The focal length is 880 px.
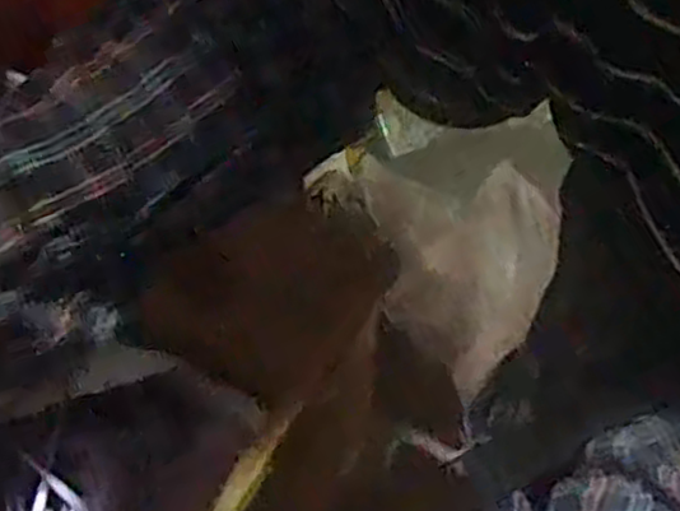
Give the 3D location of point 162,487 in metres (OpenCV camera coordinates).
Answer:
(-0.147, 0.188, 0.721)

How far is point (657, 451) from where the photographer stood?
31.3 cm

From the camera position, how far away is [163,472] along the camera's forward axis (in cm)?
72.3

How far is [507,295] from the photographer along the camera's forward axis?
32.32 inches

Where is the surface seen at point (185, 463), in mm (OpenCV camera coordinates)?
(-130, 170, 729)

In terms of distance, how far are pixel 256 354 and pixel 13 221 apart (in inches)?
19.40

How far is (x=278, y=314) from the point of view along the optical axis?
2.498ft

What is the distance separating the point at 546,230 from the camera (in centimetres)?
81.4

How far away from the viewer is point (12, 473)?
68.6cm

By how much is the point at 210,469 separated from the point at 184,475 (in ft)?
0.074

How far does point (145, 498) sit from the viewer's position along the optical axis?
71.5 cm

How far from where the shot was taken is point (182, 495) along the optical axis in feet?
2.378

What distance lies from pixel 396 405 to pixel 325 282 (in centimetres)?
13.1

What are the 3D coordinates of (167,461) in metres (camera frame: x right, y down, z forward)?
(-0.144, 0.168, 0.725)

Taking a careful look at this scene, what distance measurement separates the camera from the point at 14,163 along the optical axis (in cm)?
28.0
